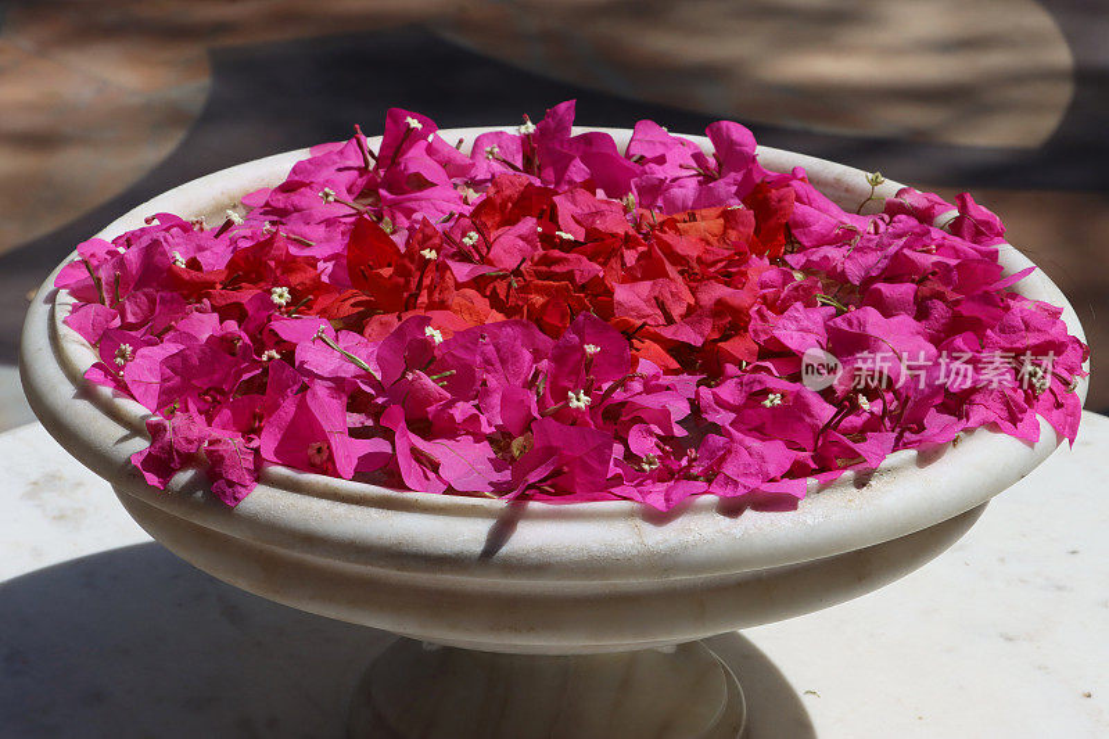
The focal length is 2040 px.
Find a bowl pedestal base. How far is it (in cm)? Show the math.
Pixel: (546, 695)
Edge pixels: (355, 695), (740, 695)
Span in pixels = 740 - 355 = 385 px
Real span ≈ 19.3 cm
Distance = focal length · real span / span in pixels = 2040 · 19.3 / 385 = 102.3 cm
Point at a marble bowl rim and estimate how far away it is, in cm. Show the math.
Pixel: (603, 509)
Edge pixels: (29, 334), (1052, 434)
Span in pixels = √((1052 - 29)² + (434 - 334)²) = 1028 px
Real span ≈ 42.2 cm
Distance = focal length · real span / span in pixels = 2040 · 42.2 / 1028 = 83.7 cm
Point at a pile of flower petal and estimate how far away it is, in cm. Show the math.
Pixel: (562, 325)
Edge pixels: (70, 318), (1081, 345)
Span in pixels = √((1081 - 70)² + (345 - 318)²) = 1011 px
Real span ≈ 44.4 cm
Distance = focal length · real span / span in pixels = 2040 · 44.4 / 1011 = 89.6 cm
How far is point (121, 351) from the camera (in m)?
0.864
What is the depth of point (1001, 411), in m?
0.851
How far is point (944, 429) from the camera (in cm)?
83.7
